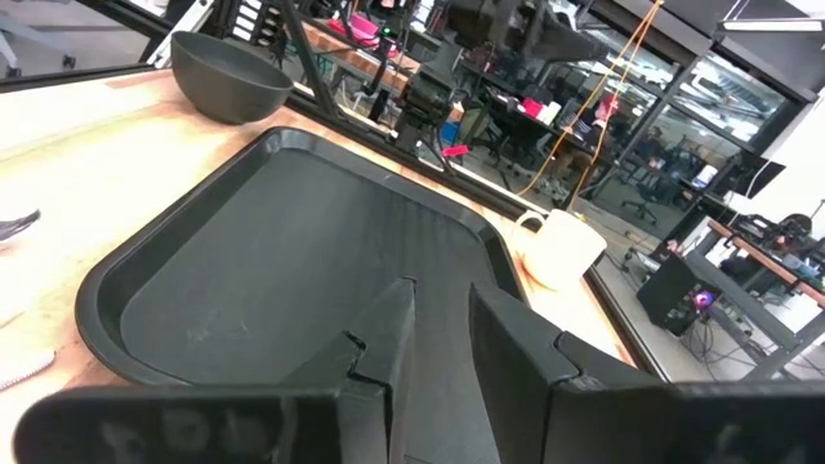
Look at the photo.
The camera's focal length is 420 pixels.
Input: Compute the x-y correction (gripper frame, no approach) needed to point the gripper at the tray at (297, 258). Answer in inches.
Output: Shift 4.4 inches to the left and 4.0 inches down.
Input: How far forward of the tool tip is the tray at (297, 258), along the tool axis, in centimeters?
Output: Approximately 24.7 centimeters.
